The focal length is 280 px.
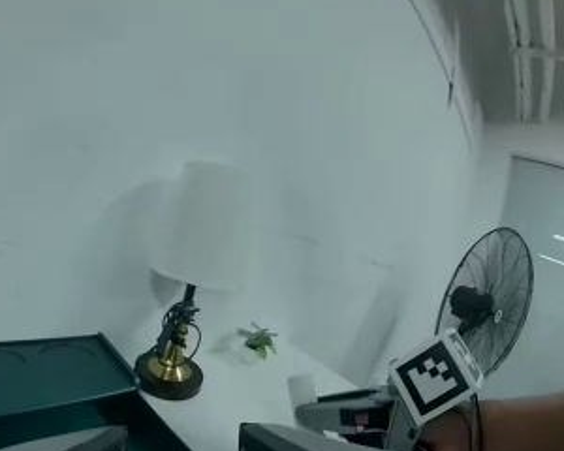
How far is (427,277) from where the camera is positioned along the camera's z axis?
5.316 feet

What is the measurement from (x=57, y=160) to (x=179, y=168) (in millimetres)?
207

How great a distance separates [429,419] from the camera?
22.5 cm

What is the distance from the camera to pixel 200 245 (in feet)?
1.29

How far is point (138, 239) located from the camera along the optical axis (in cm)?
44.2

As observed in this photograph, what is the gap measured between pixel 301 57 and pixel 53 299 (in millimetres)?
737

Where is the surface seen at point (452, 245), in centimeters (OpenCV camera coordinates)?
(102.1, 8.7, 170.5)

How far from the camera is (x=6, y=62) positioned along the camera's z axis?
0.25m

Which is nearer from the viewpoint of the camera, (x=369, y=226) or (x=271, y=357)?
(x=271, y=357)

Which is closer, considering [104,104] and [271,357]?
[104,104]

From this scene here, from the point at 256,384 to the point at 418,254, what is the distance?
126.5cm

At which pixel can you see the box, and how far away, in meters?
(49,403), 0.202 meters

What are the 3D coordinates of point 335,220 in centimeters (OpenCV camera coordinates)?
(16.0, -1.5, 88.6)

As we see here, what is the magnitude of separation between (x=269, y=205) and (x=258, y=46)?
0.34 metres

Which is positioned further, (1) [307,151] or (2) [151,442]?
(1) [307,151]

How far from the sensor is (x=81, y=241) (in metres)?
0.37

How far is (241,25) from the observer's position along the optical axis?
0.53m

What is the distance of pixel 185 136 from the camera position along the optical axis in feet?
1.58
